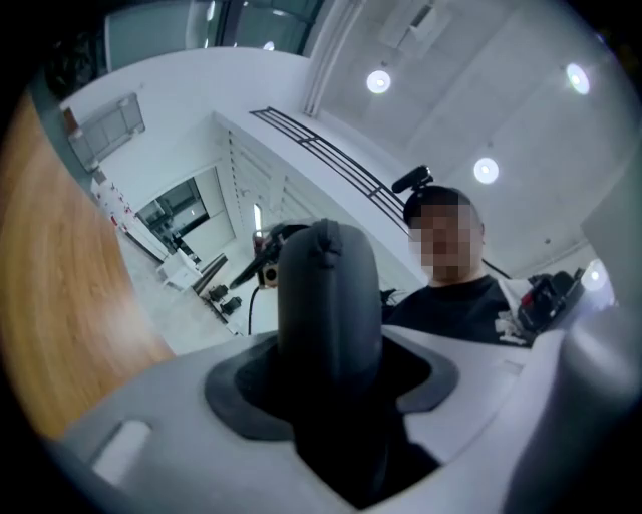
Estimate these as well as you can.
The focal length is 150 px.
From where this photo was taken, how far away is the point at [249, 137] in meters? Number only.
1.7

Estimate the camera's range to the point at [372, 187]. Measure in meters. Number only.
2.1

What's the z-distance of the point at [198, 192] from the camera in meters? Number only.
2.7

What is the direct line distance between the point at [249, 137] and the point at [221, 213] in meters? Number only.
2.8

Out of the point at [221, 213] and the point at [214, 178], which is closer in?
point at [214, 178]

